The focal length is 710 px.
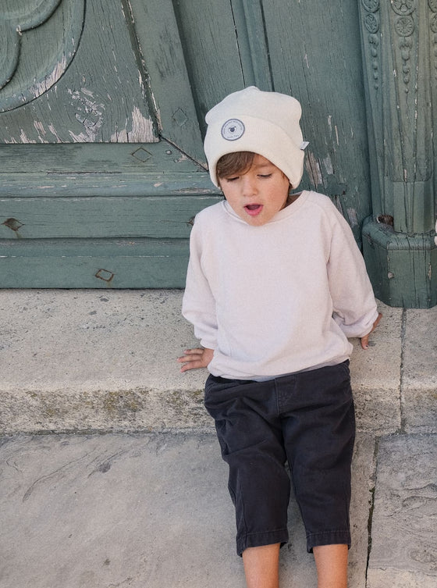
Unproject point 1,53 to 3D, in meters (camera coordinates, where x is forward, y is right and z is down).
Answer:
(2.26, -0.69, -0.76)

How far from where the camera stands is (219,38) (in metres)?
2.09

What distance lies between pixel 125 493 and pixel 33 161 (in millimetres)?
1184

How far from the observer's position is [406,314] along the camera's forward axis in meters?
2.25

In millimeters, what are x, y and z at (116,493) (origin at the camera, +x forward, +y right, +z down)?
(2025, -289, 564)

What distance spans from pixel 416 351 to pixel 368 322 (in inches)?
6.6

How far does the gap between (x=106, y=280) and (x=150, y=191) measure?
41cm

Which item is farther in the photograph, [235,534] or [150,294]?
[150,294]

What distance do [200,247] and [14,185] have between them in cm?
88

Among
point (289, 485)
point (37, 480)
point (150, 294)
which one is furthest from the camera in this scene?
point (150, 294)

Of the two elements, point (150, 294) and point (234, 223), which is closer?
point (234, 223)

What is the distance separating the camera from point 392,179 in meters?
2.07

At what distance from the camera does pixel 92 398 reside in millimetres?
2195

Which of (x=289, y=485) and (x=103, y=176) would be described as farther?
(x=103, y=176)

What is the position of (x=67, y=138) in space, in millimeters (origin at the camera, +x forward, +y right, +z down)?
(2385, -504, -518)

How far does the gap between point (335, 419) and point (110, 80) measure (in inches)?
49.1

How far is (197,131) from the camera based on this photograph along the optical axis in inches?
90.0

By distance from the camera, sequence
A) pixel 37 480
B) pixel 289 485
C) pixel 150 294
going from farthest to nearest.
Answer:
pixel 150 294
pixel 37 480
pixel 289 485

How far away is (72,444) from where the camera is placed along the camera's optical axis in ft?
7.33

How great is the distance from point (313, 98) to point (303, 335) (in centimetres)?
71

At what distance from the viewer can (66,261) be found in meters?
2.63

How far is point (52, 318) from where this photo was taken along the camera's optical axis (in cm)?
253

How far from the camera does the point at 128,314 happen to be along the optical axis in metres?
2.49
